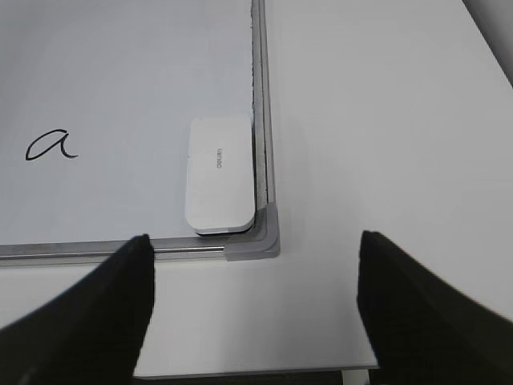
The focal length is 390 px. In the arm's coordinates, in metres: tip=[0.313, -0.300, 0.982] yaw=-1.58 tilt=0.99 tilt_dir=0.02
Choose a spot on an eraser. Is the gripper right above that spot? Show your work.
Eraser: pixel (218, 172)
Spot straight below the gripper: (261, 359)
Gap right in the image ≈ -0.035 m
Gap up in the image ≈ 0.153 m
Image right, in the arm's axes = (cos(yaw), sin(yaw)) = (cos(-1.58), sin(-1.58)) = (-0.009, -1.000)
Image up, in the arm's axes = (-sin(yaw), cos(yaw)) = (1.000, -0.009)
Move = gap right · image right + gap up · image up = -0.035 · (-0.009, -1.000) + 0.153 · (1.000, -0.009) = (0.153, 0.034) m
Target = tip + move = (0.313, -0.300) + (0.153, 0.034) = (0.466, -0.266) m
Distance to move = √(0.153² + 0.034²) = 0.157 m
Lined up (within 0.02 m)? 0.157 ≥ 0.02, so no
